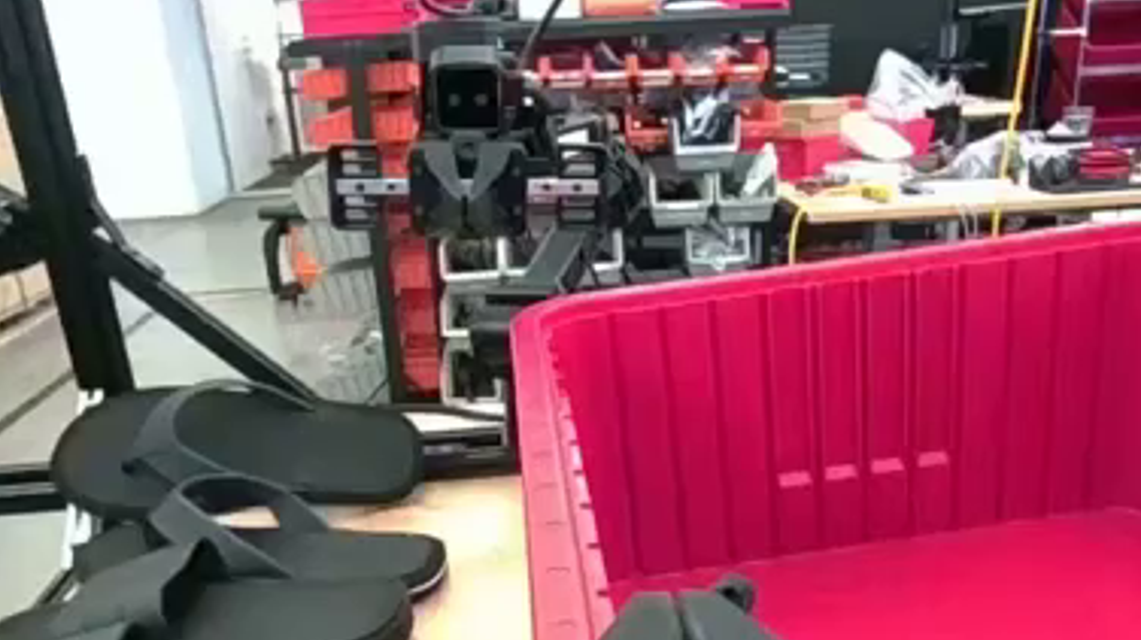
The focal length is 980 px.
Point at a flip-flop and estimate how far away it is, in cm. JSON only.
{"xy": [162, 438], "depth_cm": 74.2}
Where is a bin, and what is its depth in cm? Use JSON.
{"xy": [1106, 471], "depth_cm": 64.0}
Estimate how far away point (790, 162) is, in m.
2.484
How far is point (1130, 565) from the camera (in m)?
0.576
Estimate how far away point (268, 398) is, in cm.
80.4
